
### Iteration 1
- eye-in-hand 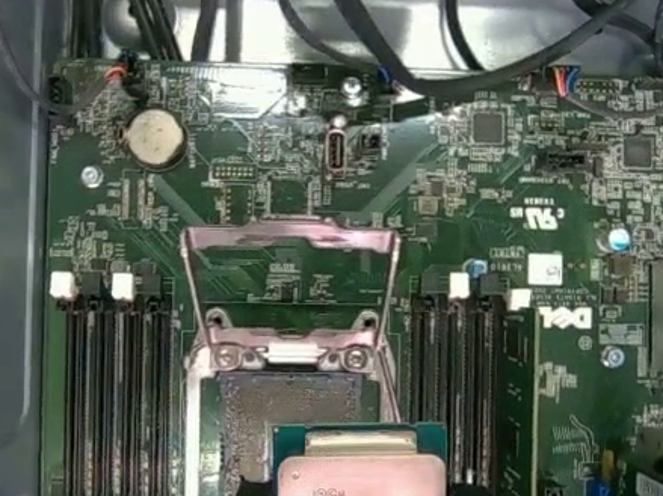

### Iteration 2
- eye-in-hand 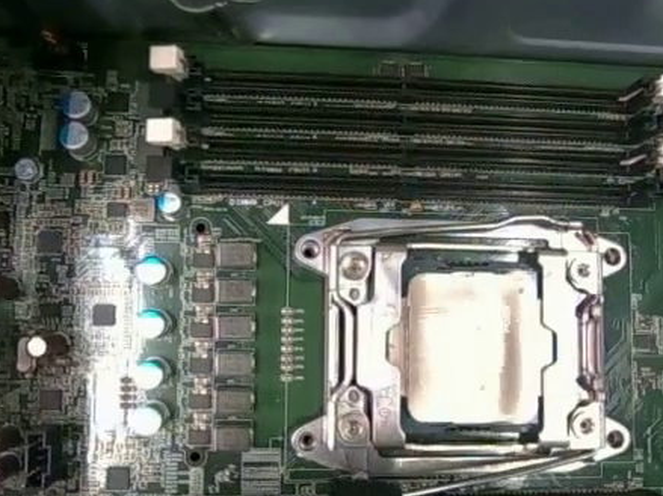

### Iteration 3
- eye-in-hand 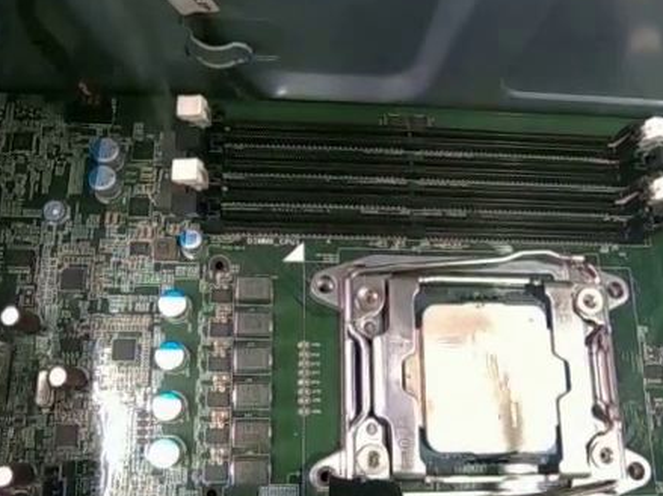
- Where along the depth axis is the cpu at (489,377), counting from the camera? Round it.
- 18 cm
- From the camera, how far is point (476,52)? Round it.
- 18 cm
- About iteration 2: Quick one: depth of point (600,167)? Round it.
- 19 cm
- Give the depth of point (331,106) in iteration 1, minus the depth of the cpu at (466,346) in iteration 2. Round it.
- 5 cm
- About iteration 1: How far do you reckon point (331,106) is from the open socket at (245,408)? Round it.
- 12 cm
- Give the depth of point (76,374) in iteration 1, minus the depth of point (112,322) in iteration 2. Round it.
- 4 cm
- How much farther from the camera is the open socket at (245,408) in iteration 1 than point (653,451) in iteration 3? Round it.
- 3 cm
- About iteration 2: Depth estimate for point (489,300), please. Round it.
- 18 cm
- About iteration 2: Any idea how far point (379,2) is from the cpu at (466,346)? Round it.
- 10 cm
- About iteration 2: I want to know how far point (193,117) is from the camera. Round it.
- 17 cm
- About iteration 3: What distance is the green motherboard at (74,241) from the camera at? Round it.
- 18 cm
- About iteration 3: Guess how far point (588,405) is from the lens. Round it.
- 18 cm
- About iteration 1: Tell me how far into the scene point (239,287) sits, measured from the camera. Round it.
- 22 cm
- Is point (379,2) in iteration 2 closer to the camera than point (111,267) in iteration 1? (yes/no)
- Yes
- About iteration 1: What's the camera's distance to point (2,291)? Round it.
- 19 cm
